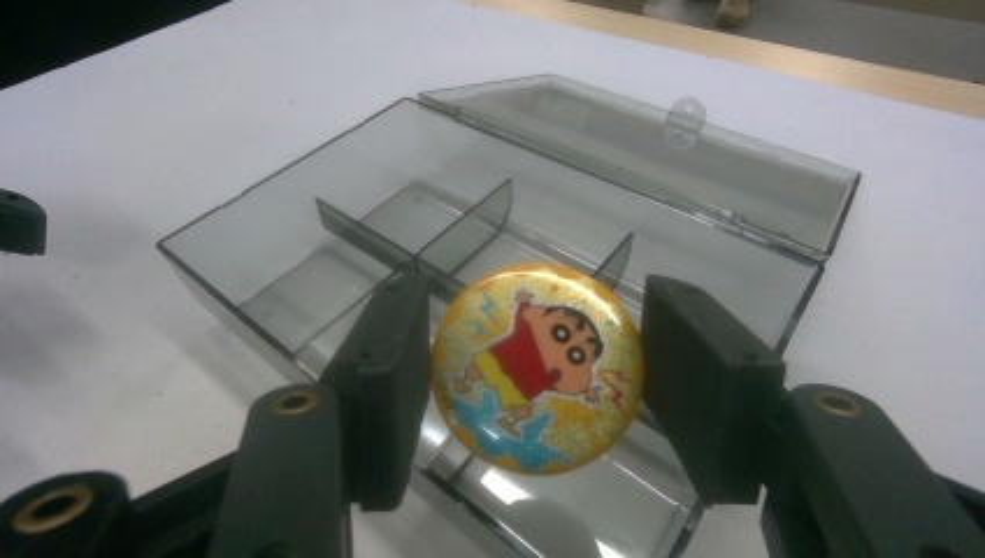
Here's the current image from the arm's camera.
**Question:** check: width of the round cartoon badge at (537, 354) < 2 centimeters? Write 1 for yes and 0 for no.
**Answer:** 0

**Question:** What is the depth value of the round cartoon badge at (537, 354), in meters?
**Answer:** Roughly 0.085 meters from the viewpoint.

